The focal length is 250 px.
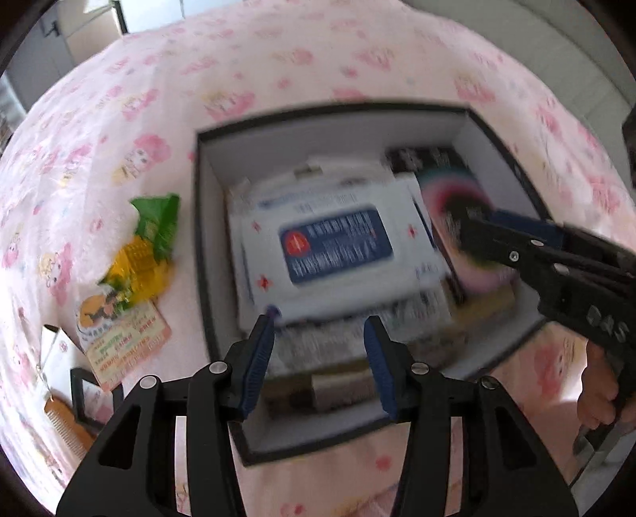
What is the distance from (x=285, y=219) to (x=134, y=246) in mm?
137

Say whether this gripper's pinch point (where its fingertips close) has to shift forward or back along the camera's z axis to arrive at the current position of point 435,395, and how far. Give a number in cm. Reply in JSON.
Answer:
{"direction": "back", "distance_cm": 7.1}

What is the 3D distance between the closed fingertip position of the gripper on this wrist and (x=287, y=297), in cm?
5.2

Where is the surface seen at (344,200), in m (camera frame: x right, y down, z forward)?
(0.023, -0.051, 0.205)

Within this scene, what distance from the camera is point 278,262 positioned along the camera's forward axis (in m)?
0.18

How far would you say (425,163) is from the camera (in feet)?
0.80

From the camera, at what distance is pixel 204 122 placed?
0.908ft

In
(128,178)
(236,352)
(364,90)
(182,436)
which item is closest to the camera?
(236,352)

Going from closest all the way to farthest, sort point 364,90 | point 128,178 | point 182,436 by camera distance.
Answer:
point 182,436 < point 128,178 < point 364,90

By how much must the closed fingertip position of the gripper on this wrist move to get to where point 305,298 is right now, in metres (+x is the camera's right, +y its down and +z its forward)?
(-0.008, -0.007, 0.048)

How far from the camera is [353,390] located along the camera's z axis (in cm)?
16.2

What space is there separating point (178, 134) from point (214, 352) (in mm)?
296

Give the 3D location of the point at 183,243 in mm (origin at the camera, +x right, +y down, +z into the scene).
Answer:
(-131, -17, 215)

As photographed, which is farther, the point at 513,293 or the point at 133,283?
the point at 513,293

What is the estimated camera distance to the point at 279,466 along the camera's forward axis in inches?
6.06

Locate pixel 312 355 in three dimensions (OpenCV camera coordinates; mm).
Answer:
(-3, 69, 170)

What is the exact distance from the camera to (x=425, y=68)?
0.35 metres

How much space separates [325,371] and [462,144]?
308 millimetres

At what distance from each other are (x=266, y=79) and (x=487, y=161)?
0.36 metres

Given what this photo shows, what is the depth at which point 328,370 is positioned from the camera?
0.17 m

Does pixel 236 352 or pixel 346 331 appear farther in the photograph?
pixel 346 331

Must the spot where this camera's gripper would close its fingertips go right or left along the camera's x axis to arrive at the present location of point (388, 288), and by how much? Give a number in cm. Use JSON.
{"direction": "right", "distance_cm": 5.6}

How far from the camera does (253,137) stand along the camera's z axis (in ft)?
0.64

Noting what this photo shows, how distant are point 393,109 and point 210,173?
18.9 cm

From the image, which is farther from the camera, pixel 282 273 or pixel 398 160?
pixel 398 160

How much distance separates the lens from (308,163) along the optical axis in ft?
0.75

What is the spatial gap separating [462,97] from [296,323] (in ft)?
1.54
